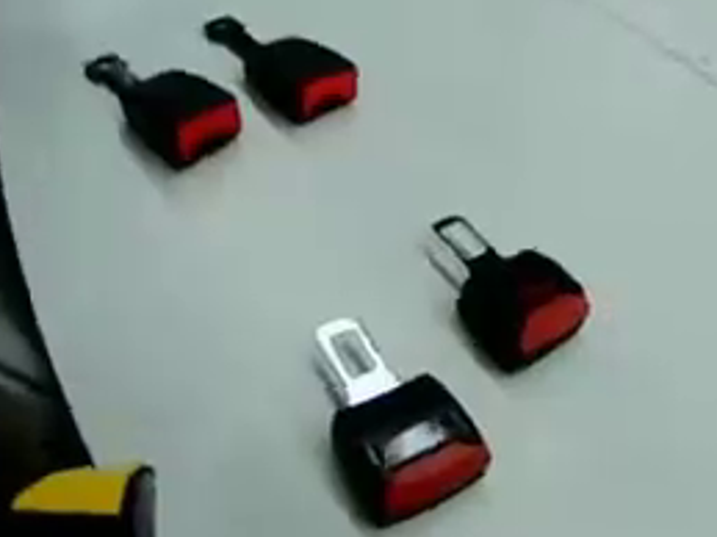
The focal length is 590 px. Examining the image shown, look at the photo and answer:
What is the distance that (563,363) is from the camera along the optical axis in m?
0.264

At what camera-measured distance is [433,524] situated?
21.3cm

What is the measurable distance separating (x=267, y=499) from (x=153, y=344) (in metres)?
0.089

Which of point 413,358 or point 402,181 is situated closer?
point 413,358

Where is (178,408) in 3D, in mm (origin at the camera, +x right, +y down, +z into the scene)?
(-78, 60, 238)

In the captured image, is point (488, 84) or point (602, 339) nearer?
point (602, 339)

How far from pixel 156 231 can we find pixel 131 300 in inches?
1.80

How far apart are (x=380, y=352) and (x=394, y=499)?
74mm

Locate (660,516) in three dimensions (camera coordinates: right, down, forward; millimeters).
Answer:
(126, 112, 213)

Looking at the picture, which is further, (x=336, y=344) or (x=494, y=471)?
(x=336, y=344)

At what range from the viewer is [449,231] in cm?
30.9

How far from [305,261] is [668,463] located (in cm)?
20.1

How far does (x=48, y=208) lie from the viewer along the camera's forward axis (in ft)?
0.995

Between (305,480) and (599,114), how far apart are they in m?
0.341

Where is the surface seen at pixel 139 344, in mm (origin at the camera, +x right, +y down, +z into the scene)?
(-101, 36, 255)

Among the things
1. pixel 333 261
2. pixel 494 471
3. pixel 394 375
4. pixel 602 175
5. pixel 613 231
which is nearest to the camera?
pixel 494 471

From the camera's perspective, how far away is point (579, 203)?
339 mm

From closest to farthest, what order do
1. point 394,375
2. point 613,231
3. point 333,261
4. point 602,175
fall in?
point 394,375
point 333,261
point 613,231
point 602,175

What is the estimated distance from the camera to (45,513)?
7.3 centimetres

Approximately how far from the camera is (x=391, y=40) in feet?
1.482

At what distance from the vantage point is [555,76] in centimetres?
43.9

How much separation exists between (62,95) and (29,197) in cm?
10.9

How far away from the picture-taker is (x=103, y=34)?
43.6 cm
